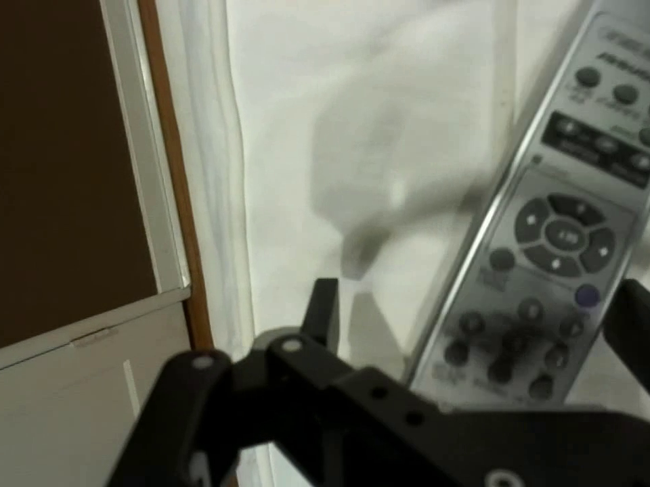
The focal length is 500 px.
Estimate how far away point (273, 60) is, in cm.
18.8
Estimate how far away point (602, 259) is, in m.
0.147
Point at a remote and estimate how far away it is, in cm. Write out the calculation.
Pixel: (509, 333)
Edge pixels: (502, 169), (641, 233)
Span in pixels = √((641 − 502)² + (233 − 169)²) = 153 px
Real span ≈ 4.5 cm
Distance from the camera = focal length × real span / span in pixels = 500 × 4.5 / 153 = 14.7 cm
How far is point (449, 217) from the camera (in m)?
0.187
